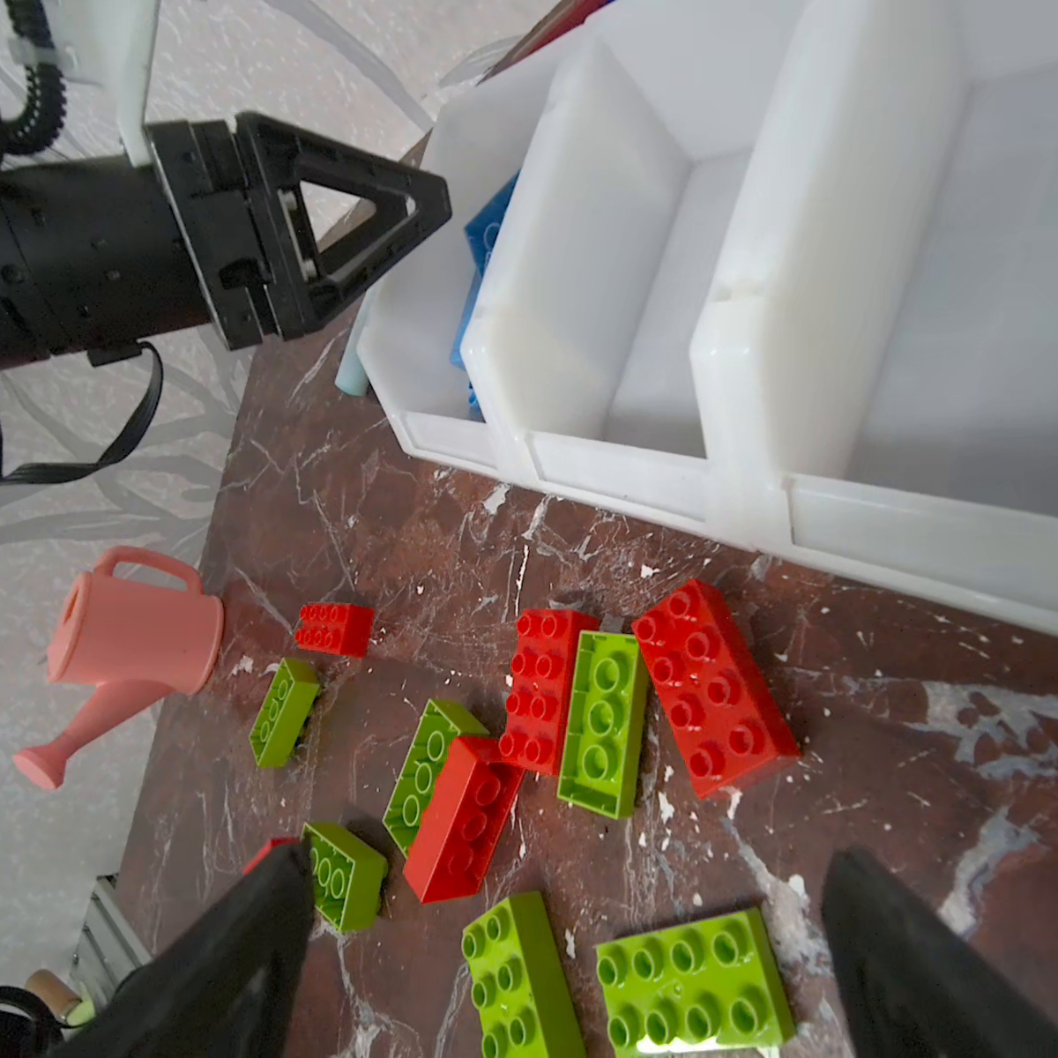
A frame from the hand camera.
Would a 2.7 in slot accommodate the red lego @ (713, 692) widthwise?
Yes

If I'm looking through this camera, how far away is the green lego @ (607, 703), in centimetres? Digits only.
23.7

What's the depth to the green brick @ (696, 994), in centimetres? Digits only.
19.0

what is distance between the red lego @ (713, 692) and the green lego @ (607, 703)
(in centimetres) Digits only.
5.3

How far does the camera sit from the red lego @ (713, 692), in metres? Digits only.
0.198

